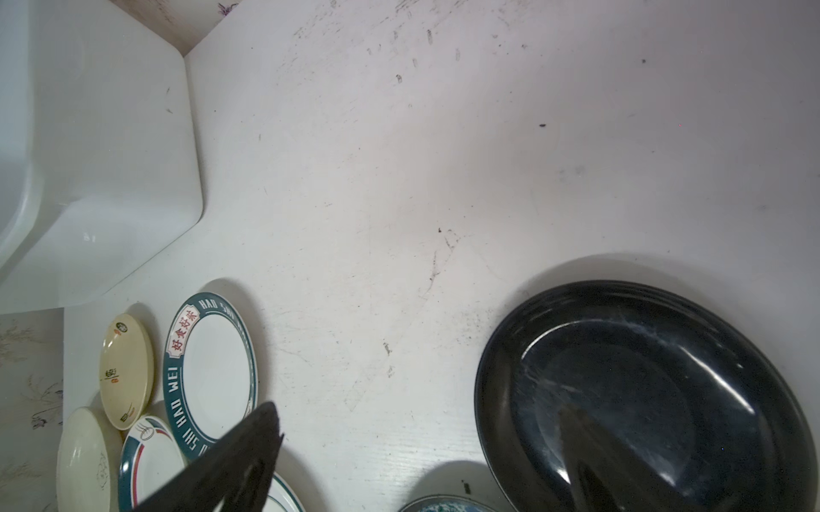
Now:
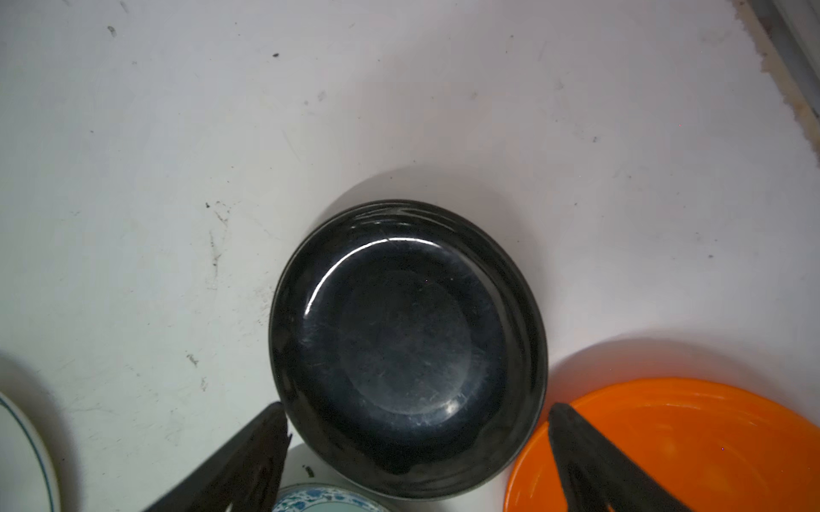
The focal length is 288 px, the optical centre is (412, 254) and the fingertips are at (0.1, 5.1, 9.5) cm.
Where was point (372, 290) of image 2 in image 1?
[588, 357]
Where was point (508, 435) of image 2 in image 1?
out of view
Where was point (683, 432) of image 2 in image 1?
out of view
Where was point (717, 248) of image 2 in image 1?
out of view
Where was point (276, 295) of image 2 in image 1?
[499, 331]
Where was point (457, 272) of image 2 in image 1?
[695, 373]
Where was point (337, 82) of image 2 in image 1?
[600, 160]
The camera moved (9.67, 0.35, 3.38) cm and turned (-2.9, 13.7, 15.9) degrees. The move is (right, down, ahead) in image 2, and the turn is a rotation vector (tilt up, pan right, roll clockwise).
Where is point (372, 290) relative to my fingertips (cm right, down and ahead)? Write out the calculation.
In image 1: (588, 357)
Lens distortion: small
Corrected for the turn = (588, 357) rotated by (2.9, -13.7, -15.9) degrees = (519, 294)
Shift in x = 519 - 372 = 147 px
Pixels from centre = 519 - 412 = 107 px
Depth = (focal length · move right - pixels from centre · move ahead) / shift = (288 · 9.67 - 107 · 3.38) / 147 = (2784.96 - 361.66) / 147 = 2423.3 / 147 = 16.5 cm
Right of the camera = (x - centre x) · depth / focal length = (372 - 412) · 16.5 / 288 = -2.3 cm
Down from the camera = (y - centre y) · depth / focal length = (290 - 254) · 16.5 / 288 = 2.1 cm
From the fingertips = (right, down, depth) - fingertips = (-2.3, 2.1, 16.5) - (0.1, 5.1, 9.5) = (-2.4, -3.0, 7.0) cm
Is that point where the fingertips would close? no
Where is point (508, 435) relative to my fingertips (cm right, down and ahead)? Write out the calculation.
In image 1: out of view, so can't triangulate
Estimated depth ≈ 14.4 cm
Right of the camera ≈ 4.8 cm
Down from the camera ≈ 8.5 cm
From the fingertips = (right, down, depth) - fingertips = (4.8, 8.5, 14.4) - (0.1, 5.1, 9.5) = (4.7, 3.4, 4.9) cm
Is that point where the fingertips would close? no
